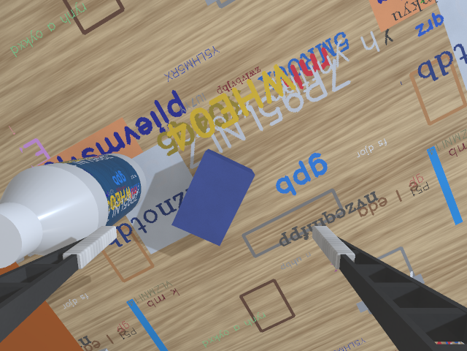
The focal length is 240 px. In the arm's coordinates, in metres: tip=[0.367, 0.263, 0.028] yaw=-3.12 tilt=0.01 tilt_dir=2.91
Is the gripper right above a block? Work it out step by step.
Block: at (213, 197)
Spot straight below the gripper: (220, 193)
Offset right in the image ≈ -0.006 m
Offset up in the image ≈ -0.004 m
Image right, in the arm's axes = (cos(yaw), sin(yaw)) = (cos(-3.12), sin(-3.12)) = (-1.000, -0.022)
Image up, in the arm's axes = (-sin(yaw), cos(yaw)) = (0.022, -1.000)
Move = offset right * image right + offset up * image up = -0.006 * (-1.000, -0.022) + (-0.004) * (0.022, -1.000) = (0.006, 0.004) m
Target = tip + move = (0.367, 0.263) + (0.006, 0.004) = (0.373, 0.267) m
Length of the move = sqrt(0.006^2 + 0.004^2) = 0.007 m
Lined up (within 0.02 m)? 0.007 < 0.02, so yes
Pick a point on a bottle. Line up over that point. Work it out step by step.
Bottle: at (66, 203)
Spot straight below the gripper: (220, 193)
Offset right in the image ≈ -0.088 m
Offset up in the image ≈ 0.012 m, after correcting for the viewing angle (in raw pixels, the point is below the landing spot)
Image right, in the arm's axes = (cos(yaw), sin(yaw)) = (cos(-3.12), sin(-3.12)) = (-1.000, -0.022)
Image up, in the arm's axes = (-sin(yaw), cos(yaw)) = (0.022, -1.000)
Move = offset right * image right + offset up * image up = -0.088 * (-1.000, -0.022) + 0.012 * (0.022, -1.000) = (0.088, -0.010) m
Target = tip + move = (0.367, 0.263) + (0.088, -0.010) = (0.455, 0.253) m
Length of the move = sqrt(0.088^2 + (-0.010)^2) = 0.089 m
Lined up before the move (within 0.02 m)? 0.089 >= 0.02, so no
